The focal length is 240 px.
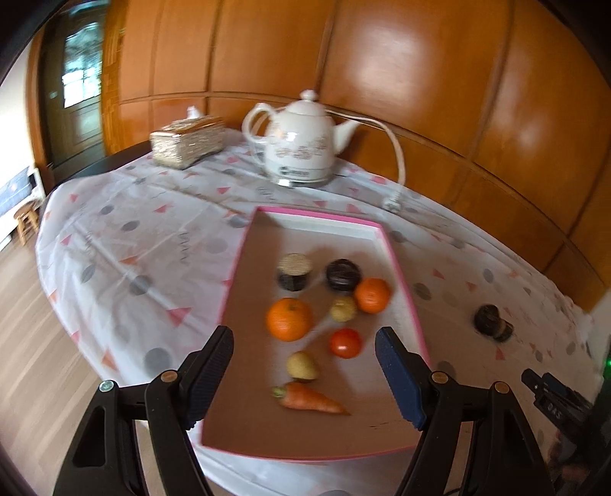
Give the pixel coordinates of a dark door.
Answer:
(76,99)

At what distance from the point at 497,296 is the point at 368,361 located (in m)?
0.329

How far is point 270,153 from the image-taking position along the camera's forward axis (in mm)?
425

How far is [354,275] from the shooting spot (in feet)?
0.850

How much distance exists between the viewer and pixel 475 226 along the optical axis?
1.476 feet

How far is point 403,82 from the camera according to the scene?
358 mm

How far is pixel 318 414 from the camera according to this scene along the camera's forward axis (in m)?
0.166

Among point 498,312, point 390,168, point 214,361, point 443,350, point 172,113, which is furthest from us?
point 172,113

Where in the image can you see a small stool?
(26, 224)

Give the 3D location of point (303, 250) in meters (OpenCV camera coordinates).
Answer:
(0.000, -0.020, 0.309)

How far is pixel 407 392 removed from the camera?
7.1cm

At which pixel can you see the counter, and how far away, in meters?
(126, 244), 0.267 meters

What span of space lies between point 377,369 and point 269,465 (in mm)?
134

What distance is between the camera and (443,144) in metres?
0.401

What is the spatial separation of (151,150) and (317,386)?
757 millimetres

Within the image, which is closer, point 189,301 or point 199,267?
point 189,301

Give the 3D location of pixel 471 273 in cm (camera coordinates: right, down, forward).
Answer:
(31.4, 1.6, 35.6)

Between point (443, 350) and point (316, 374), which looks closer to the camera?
point (316, 374)

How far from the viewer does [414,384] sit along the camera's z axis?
68 mm

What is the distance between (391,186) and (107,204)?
2.008ft
